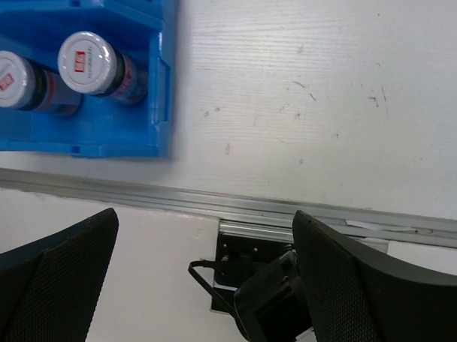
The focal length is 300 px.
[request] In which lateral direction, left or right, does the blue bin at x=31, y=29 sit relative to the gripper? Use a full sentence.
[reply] Relative to the gripper, the blue bin is on the left.
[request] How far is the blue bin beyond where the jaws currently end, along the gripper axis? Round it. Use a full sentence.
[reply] For the fingertips to be even with the blue bin, the arm must advance 27 cm.
